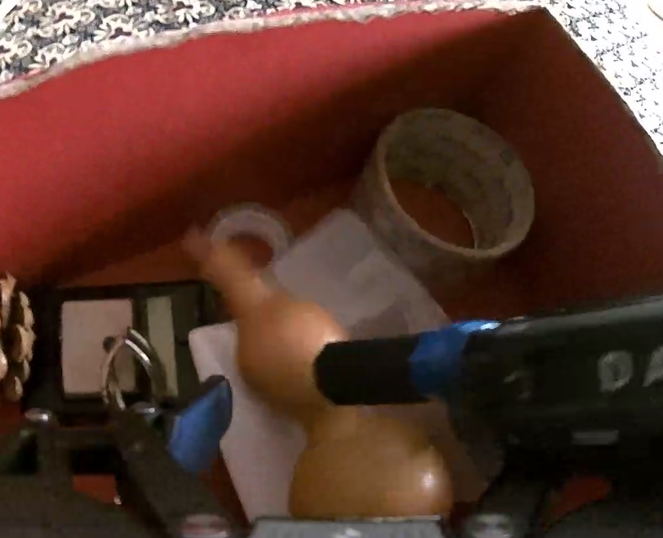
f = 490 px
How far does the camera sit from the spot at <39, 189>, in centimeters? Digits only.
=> 14.7
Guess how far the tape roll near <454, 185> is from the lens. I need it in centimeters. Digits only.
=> 27.2
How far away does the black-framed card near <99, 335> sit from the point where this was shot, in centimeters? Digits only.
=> 18.7
